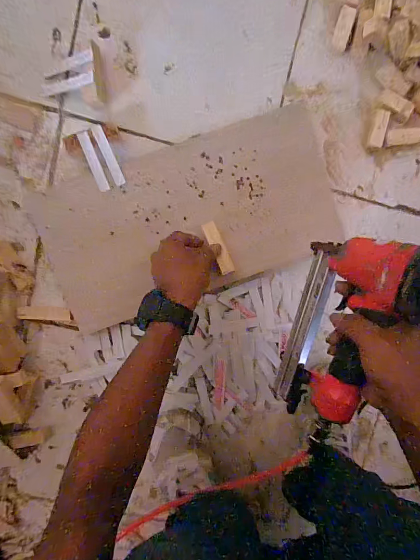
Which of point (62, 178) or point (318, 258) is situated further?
point (62, 178)

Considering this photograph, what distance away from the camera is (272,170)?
482mm

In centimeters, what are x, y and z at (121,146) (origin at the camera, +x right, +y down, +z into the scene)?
(-12.2, -17.9, 46.5)

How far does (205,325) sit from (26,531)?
45.2 cm

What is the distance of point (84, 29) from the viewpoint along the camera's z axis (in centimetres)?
47.5

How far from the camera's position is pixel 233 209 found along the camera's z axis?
18.50 inches

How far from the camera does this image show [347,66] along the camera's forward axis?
0.487m

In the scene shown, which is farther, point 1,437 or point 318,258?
point 1,437

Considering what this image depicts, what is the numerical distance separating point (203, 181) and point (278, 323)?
0.787 feet

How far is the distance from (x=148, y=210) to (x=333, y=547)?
48.2 centimetres

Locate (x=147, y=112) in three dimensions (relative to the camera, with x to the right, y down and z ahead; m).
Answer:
(-0.087, -0.232, 0.479)

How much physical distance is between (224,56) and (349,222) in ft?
0.987

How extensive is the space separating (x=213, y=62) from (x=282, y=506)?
614mm

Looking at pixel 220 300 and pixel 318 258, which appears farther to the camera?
pixel 220 300

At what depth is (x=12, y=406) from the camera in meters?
0.463

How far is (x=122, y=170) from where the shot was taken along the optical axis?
46.4 centimetres

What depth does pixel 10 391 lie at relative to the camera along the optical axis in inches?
18.07

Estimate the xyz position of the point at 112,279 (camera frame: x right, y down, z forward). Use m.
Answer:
(-0.144, 0.004, 0.472)

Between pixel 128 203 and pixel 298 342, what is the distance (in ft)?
0.998

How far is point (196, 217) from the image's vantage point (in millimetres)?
469

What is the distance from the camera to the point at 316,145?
494 mm
